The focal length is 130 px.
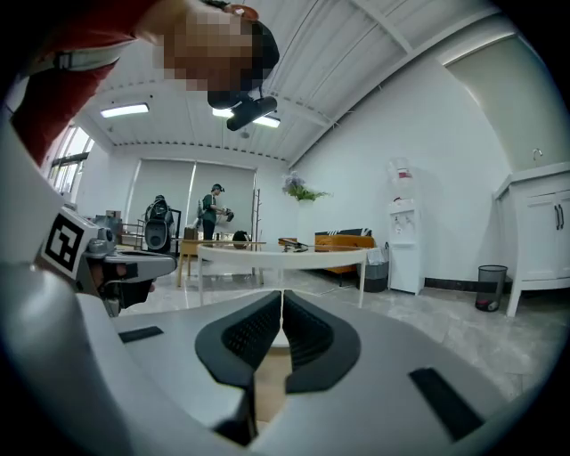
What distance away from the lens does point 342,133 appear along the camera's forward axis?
211.4cm

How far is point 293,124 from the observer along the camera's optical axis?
8.296 ft

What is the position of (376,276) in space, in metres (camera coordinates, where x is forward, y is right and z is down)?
(1.023, 0.849, 0.463)

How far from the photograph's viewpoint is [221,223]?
11.504ft

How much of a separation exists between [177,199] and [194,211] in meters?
0.620

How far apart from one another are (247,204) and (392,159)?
11.391 feet

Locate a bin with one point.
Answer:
[490,285]

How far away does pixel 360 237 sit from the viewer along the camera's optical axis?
4.739 ft

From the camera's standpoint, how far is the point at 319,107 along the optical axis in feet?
6.643

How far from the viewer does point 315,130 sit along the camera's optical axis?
263.8 cm

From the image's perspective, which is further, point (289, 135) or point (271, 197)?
point (271, 197)

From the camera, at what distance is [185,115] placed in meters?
1.997

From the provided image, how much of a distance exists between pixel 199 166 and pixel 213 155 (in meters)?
0.532

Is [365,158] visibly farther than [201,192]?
No

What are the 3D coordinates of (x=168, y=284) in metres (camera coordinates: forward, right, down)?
(1.044, -1.142, 0.597)

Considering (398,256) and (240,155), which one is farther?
(240,155)

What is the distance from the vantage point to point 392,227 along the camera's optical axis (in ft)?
3.571

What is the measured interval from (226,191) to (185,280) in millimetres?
2892
